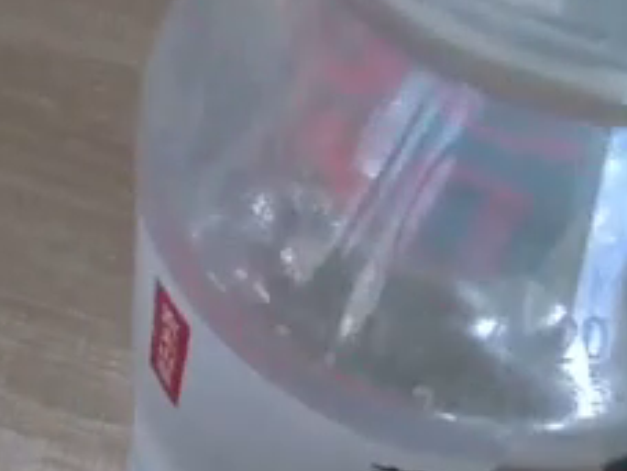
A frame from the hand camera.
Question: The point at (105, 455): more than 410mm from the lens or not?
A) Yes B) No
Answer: B) No

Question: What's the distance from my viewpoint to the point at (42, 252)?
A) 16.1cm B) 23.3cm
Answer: B) 23.3cm

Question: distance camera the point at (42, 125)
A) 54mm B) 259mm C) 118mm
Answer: B) 259mm

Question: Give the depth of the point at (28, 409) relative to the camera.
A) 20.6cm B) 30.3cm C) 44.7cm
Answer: A) 20.6cm

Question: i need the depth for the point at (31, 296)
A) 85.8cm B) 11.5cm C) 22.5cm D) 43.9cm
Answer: C) 22.5cm

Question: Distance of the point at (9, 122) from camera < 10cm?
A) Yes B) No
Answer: B) No

